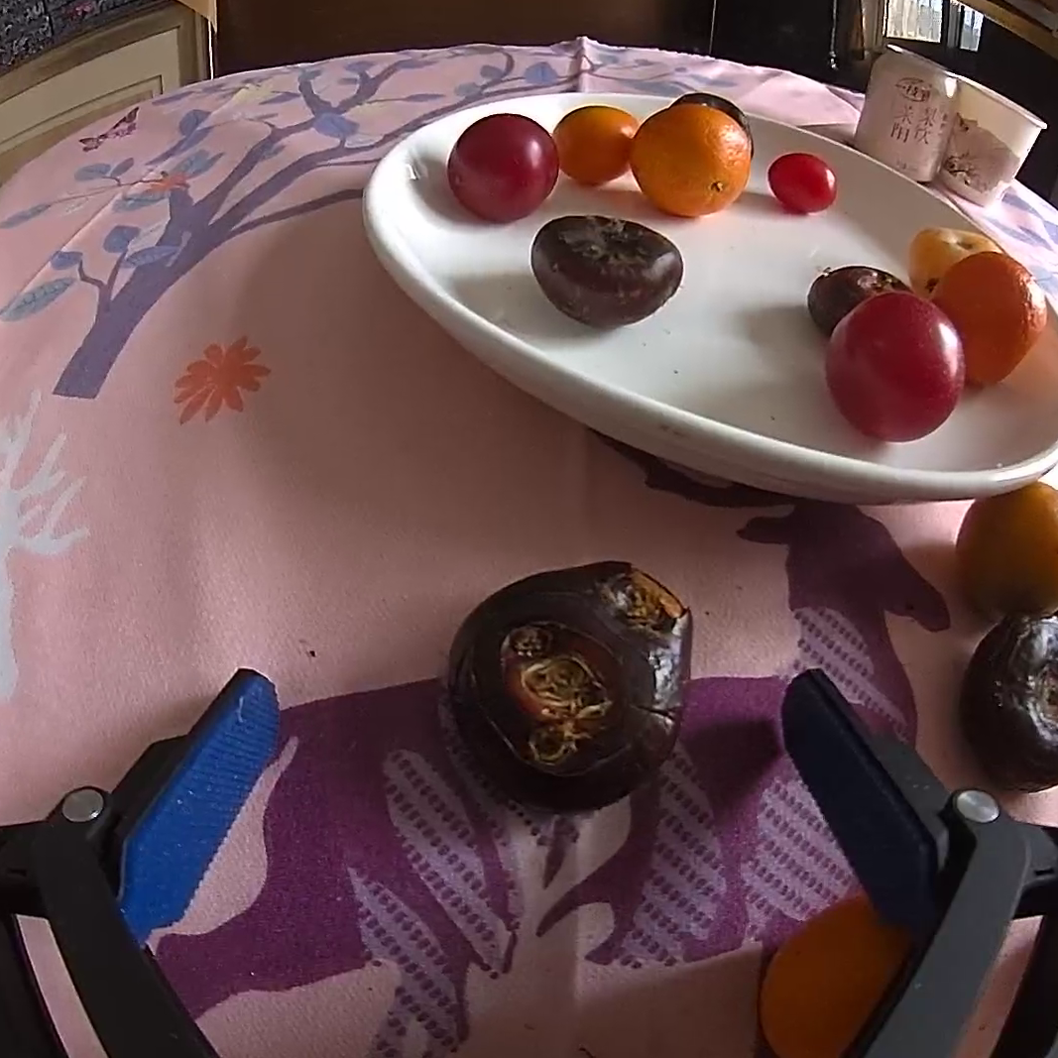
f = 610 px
If the camera had to face the paper cup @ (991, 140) squarely, which way would it rotate, right or left?
A) left
B) right

B) right

From the camera's view, would pushing the paper cup on its left side make it slide toward the dark chestnut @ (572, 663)?
A) no
B) yes

A) no

